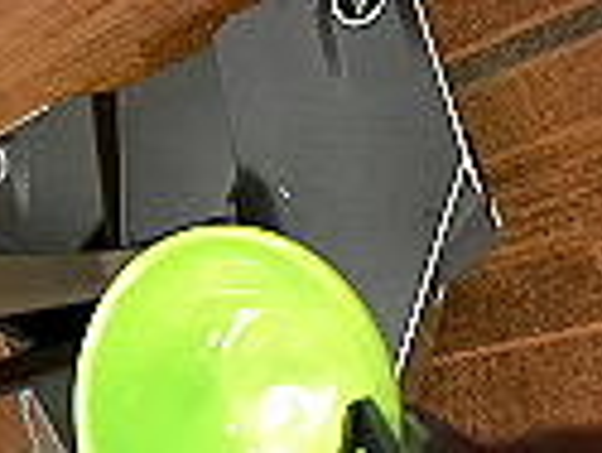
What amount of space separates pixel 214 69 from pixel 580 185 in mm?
531

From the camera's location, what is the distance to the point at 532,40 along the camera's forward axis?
2.078 ft

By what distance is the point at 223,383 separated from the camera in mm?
176

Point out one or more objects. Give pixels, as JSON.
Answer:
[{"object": "paler lime-green bowl", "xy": [233, 344]}]

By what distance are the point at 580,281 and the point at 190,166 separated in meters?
0.564

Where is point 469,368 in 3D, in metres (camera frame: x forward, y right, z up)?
(0.660, 0.259, -0.219)

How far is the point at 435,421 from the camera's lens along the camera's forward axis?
121 mm

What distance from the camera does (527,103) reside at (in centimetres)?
63.5

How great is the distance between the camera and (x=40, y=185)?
0.595m

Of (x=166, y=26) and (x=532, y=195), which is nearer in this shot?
(x=532, y=195)

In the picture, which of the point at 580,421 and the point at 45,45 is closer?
the point at 580,421

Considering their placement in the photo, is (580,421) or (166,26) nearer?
(580,421)

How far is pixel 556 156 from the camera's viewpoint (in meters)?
0.623

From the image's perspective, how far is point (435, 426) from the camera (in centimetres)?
11.7

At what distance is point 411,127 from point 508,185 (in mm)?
323

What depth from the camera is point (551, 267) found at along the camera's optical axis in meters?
0.626

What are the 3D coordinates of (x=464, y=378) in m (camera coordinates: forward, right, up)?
(0.662, 0.253, -0.234)

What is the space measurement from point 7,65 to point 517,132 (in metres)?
1.073
